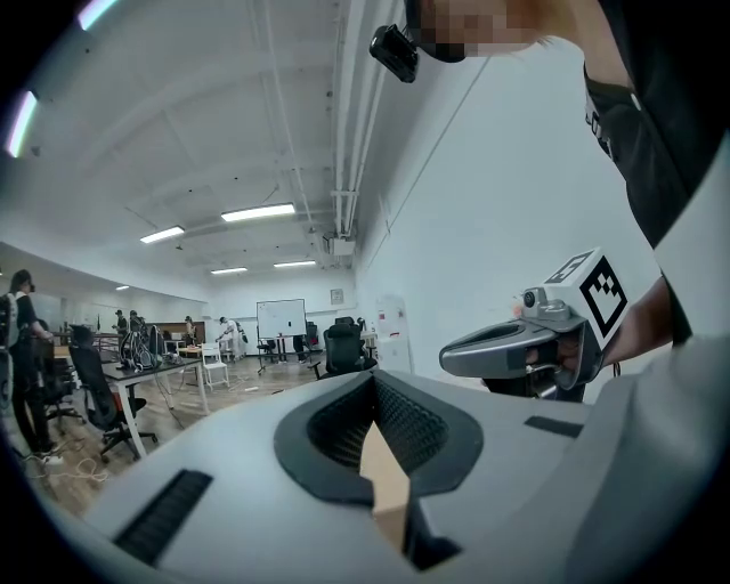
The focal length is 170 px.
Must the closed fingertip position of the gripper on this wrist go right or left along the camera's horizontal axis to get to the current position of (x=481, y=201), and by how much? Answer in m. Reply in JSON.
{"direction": "right", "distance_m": 0.573}

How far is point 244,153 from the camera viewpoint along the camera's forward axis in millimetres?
1876

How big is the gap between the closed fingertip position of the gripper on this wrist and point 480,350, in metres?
0.090

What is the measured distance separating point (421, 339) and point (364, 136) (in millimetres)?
2054

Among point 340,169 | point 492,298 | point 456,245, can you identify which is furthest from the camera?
point 340,169

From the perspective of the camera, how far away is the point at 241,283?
4.721m

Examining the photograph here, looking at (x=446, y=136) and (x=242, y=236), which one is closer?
(x=446, y=136)

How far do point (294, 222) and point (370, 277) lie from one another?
2.065m

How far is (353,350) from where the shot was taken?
212.9 centimetres

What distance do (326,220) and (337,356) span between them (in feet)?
9.554

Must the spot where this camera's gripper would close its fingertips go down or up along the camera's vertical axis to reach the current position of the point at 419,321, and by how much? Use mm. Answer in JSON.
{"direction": "down", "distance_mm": 253}

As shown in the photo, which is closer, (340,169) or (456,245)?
(456,245)

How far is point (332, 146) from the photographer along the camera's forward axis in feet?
6.408

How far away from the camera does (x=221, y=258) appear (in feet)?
14.325

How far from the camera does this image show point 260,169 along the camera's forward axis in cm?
223.3

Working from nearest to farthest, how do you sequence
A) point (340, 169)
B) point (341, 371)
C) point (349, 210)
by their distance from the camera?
1. point (340, 169)
2. point (341, 371)
3. point (349, 210)

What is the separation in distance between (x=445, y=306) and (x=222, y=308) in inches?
240.61

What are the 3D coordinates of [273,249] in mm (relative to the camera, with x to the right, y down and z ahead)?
(-2784, -1161, 4665)

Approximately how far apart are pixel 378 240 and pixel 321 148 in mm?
1703

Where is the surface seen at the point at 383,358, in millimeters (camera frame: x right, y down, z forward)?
(176, 738, 1711)

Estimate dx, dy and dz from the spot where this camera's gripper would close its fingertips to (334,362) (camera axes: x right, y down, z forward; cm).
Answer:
(-42.5, 90.8, 199.3)

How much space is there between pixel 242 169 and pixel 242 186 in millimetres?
386

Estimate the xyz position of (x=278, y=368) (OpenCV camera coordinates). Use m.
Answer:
(-2.251, 2.071, 3.872)

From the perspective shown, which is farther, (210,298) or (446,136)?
(210,298)

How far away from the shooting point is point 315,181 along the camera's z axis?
276.1 centimetres

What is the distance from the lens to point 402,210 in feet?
5.449

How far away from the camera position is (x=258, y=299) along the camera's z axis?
4.773 meters
